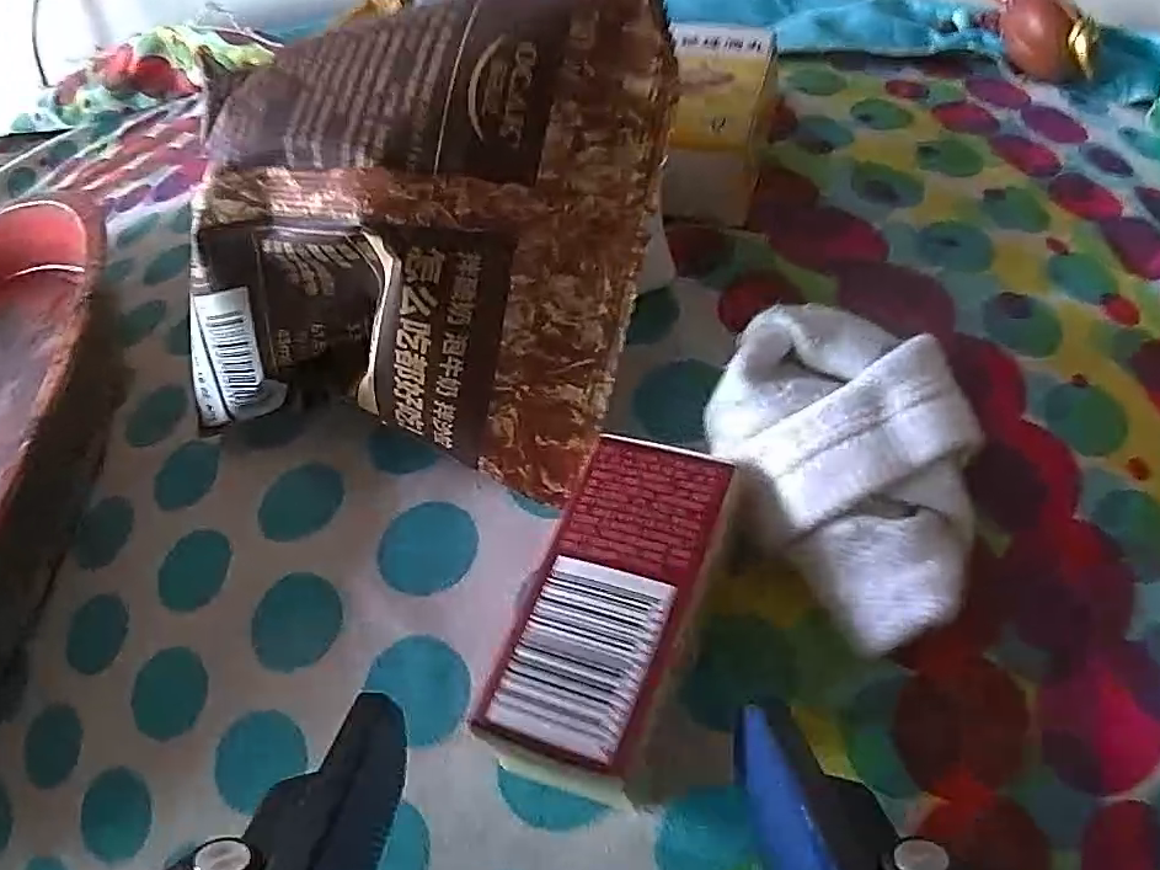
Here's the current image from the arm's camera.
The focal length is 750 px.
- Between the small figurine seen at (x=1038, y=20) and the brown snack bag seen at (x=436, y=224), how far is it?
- 28.1cm.
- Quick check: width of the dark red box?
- 2.9cm.
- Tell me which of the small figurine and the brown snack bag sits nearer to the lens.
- The brown snack bag.
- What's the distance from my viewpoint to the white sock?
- 13.2cm.
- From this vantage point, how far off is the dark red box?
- 12.8cm.
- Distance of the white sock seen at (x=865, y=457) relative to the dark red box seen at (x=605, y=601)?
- 5.5cm.
